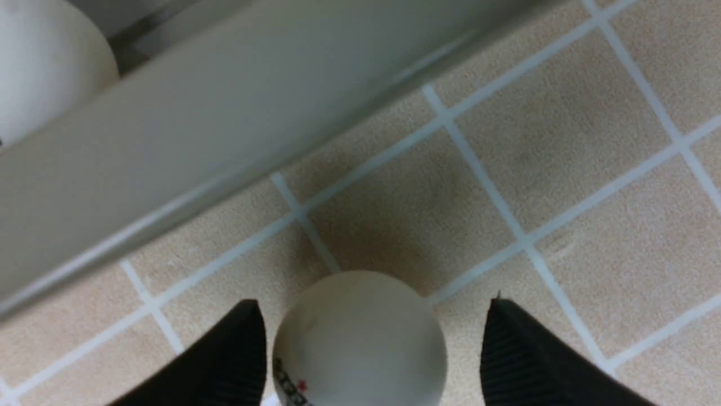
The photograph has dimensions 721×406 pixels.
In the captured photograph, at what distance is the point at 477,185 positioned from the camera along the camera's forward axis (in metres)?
0.13

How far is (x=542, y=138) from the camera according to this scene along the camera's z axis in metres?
0.13

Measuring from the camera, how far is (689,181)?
0.421ft

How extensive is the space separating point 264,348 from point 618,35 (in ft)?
0.38

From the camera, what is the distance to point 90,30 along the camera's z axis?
106 millimetres

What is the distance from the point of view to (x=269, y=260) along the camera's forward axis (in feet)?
0.44

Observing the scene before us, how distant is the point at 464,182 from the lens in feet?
0.43

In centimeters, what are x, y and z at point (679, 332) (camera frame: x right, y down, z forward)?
(8.0, 3.1, 12.9)

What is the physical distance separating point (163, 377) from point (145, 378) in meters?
0.06

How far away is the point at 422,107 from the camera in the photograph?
13.1cm

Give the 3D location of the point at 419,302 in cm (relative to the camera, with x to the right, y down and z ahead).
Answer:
(1.2, 2.0, 11.0)

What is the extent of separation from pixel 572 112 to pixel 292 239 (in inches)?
3.10

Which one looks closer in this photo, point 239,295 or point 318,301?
point 318,301

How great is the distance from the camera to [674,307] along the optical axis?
0.422 feet

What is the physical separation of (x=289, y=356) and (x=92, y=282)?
0.219 ft

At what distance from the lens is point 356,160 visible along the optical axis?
132 millimetres

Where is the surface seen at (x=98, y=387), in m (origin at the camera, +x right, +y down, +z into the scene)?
(-0.070, 0.047, 0.135)

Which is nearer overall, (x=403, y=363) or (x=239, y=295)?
(x=403, y=363)

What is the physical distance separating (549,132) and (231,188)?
10.5 centimetres

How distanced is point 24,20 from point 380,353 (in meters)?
0.09
